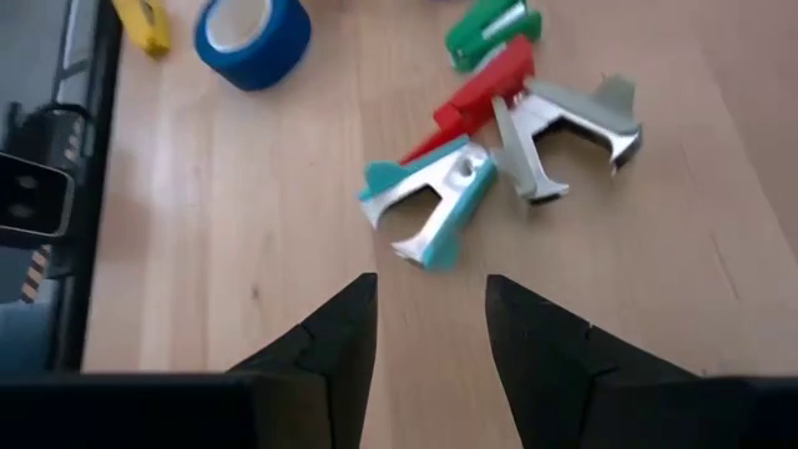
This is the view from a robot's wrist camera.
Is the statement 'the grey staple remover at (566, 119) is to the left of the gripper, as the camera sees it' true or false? False
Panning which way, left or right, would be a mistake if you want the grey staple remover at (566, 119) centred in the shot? Left
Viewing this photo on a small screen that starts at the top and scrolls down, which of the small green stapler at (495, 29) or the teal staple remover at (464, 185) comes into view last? The teal staple remover
